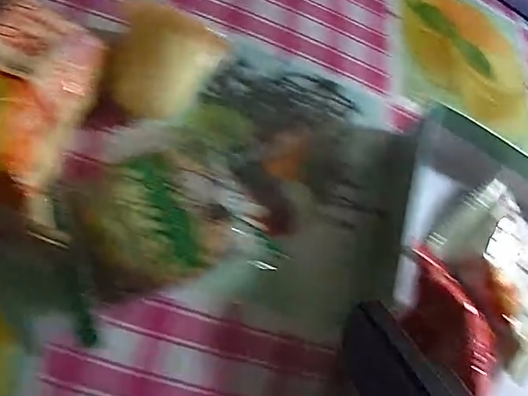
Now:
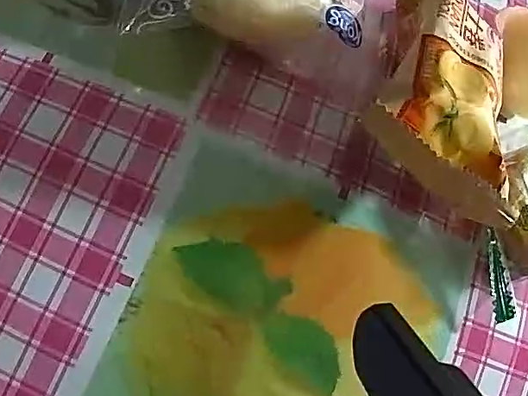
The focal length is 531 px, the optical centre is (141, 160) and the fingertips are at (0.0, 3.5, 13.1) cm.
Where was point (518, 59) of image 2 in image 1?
[136, 57]
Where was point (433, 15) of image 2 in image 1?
out of view
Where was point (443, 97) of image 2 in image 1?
out of view
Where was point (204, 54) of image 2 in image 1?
out of view
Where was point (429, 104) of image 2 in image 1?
out of view
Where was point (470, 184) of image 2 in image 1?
out of view
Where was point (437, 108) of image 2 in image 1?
out of view
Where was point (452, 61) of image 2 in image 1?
out of view
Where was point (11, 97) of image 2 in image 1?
out of view
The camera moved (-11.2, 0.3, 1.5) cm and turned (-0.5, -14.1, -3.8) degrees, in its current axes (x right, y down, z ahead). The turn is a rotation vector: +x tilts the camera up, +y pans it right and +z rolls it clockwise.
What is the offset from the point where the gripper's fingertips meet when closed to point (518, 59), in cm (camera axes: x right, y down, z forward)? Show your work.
Match in image 1: (136, 57)
Lens distortion: too large to triangulate
Estimated depth ≈ 17.5 cm
Right of the camera ≈ 15.5 cm
Down from the camera ≈ -4.2 cm
From the fingertips = (right, down, depth) - fingertips = (15.5, -4.2, 17.5) - (0.0, 3.5, 13.1) = (15.5, -7.7, 4.4) cm
If I closed now, would that point be between the fingertips? no
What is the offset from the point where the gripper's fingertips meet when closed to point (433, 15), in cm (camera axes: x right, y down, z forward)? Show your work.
Match in image 1: out of view, so can't triangulate
Estimated depth ≈ 16.2 cm
Right of the camera ≈ 10.3 cm
Down from the camera ≈ -5.2 cm
From the fingertips = (right, down, depth) - fingertips = (10.3, -5.2, 16.2) - (0.0, 3.5, 13.1) = (10.3, -8.7, 3.1) cm
If I closed now, would that point be between the fingertips? no
